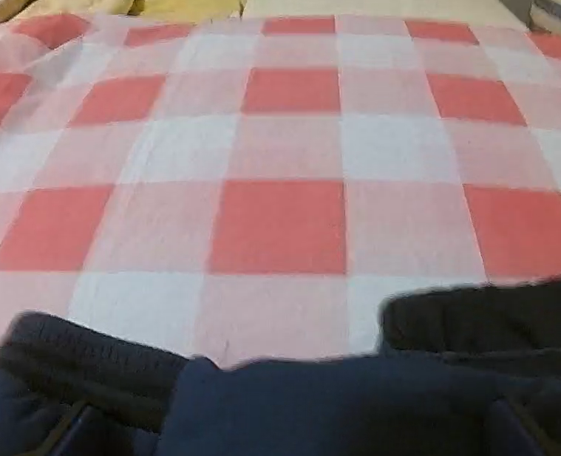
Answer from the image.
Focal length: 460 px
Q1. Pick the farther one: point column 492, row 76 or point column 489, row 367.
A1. point column 492, row 76

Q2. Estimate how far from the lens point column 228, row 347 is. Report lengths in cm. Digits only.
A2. 15.1

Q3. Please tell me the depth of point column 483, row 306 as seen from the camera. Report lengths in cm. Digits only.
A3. 13.0

